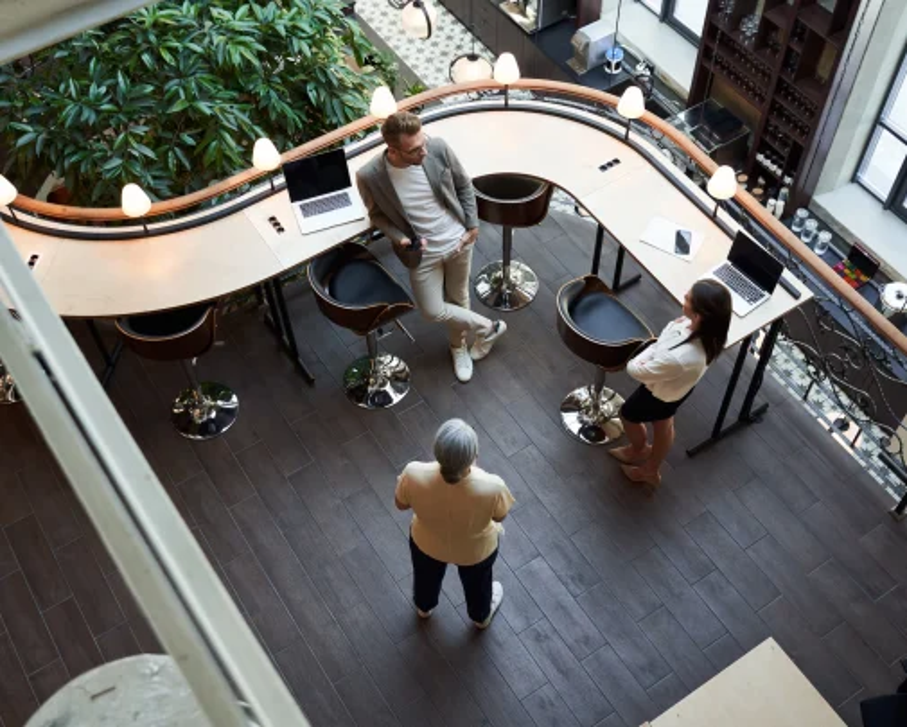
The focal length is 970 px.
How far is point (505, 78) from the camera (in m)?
5.199
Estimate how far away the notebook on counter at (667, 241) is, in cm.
467.2
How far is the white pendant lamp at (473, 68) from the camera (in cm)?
662.5
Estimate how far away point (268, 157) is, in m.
4.844
